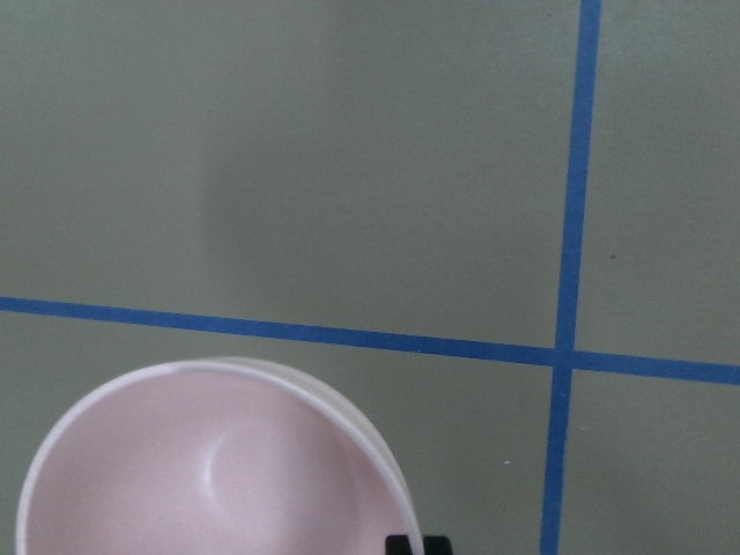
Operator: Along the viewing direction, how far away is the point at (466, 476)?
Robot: Roughly 31.1 centimetres.
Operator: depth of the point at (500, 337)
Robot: Roughly 30.2 centimetres.
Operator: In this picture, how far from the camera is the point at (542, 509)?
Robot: Roughly 30.1 centimetres.
